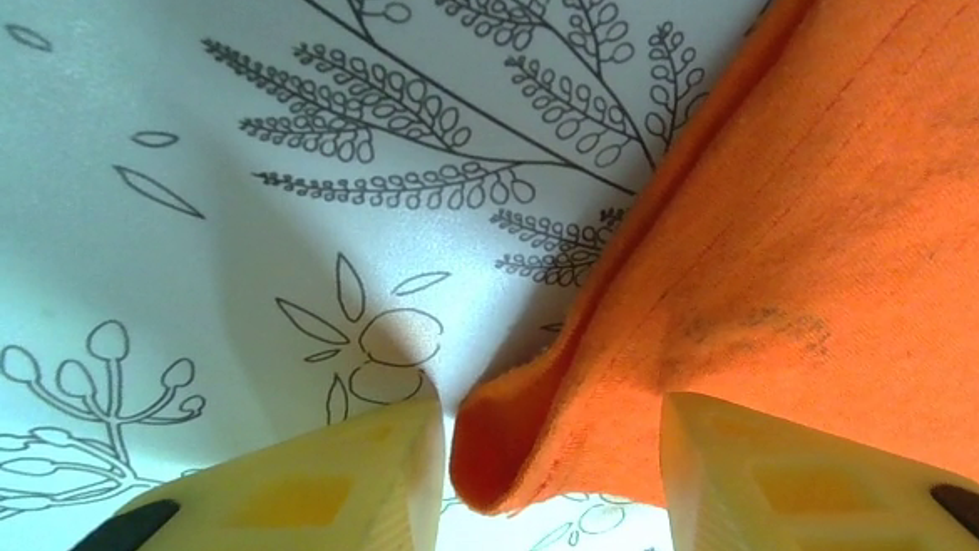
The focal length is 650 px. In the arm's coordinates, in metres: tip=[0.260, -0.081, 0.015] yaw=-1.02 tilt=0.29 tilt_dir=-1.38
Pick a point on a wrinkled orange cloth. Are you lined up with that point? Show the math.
Wrinkled orange cloth: at (842, 258)
Going straight down, the gripper lands at: (553, 422)
Offset right in the picture ≈ 0.043 m
Offset up in the picture ≈ 0.020 m
Picture right, in the arm's axes = (cos(yaw), sin(yaw)) = (cos(-1.02), sin(-1.02)) = (0.523, -0.852)
Picture up, in the arm's axes = (-sin(yaw), cos(yaw)) = (0.852, 0.523)
Move = offset right · picture right + offset up · picture up = 0.043 · (0.523, -0.852) + 0.020 · (0.852, 0.523) = (0.040, -0.026) m
New position = tip + move = (0.260, -0.081) + (0.040, -0.026) = (0.300, -0.107) m
Length of the move = √(0.040² + (-0.026)²) = 0.048 m
Lined up (within 0.02 m)? 0.048 ≥ 0.02, so no
